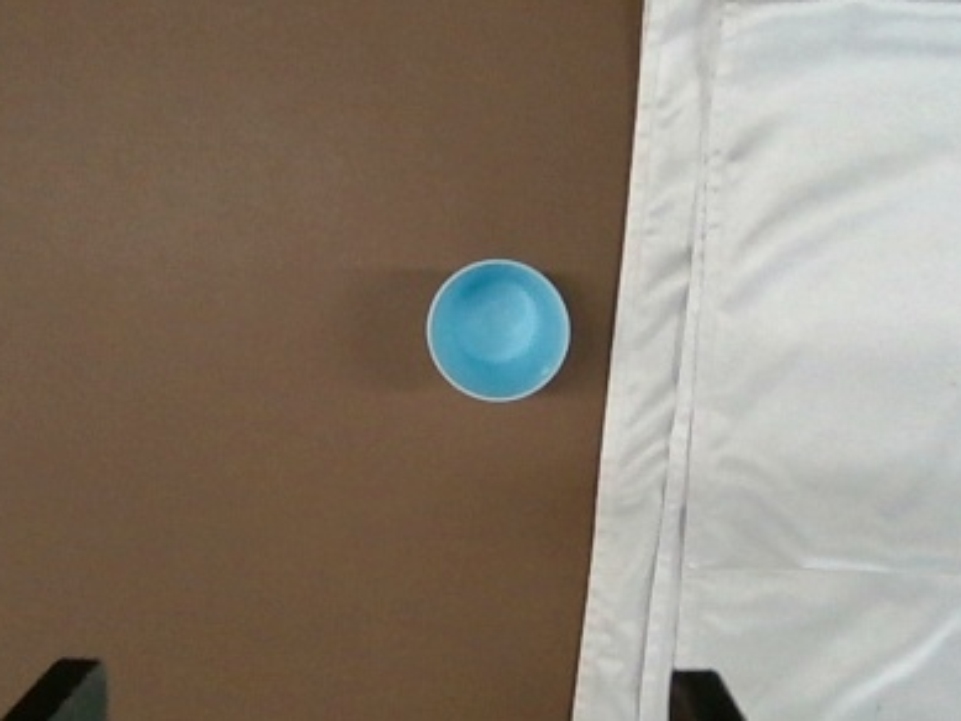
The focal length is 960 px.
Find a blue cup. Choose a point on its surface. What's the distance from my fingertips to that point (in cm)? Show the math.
Where the fingertips would meet: pixel (390, 713), depth ~ 16.4 cm
Blue cup: pixel (500, 317), depth ~ 59.6 cm
Ahead = object depth - fingertip depth = 59.6 - 16.4 = 43.2 cm
Right of the fingertips ~ 4.1 cm
Down from the fingertips ~ -8.3 cm
Total distance = sqrt(ahead**2 + right**2 + down**2) = sqrt(43.2**2 + 4.1**2 + (-8.3)**2) = 44.2 cm
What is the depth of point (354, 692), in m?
0.625
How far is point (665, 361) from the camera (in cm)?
59.7
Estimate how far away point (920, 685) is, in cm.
61.1
